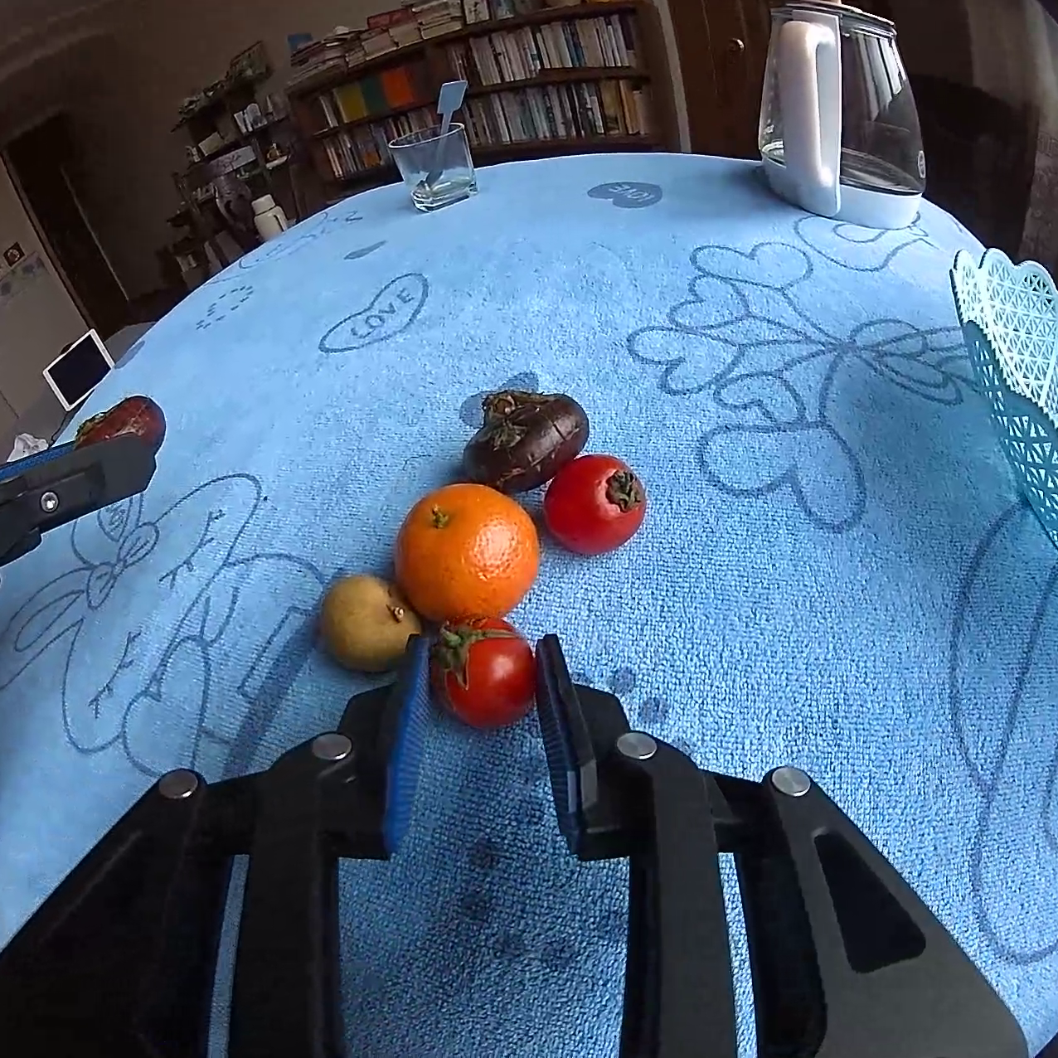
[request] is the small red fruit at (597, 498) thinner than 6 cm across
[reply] yep
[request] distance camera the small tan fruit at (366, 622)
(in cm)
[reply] 13.0
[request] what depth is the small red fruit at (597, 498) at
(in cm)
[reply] 13.4
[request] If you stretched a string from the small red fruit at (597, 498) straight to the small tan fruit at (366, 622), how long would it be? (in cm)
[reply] 6.9
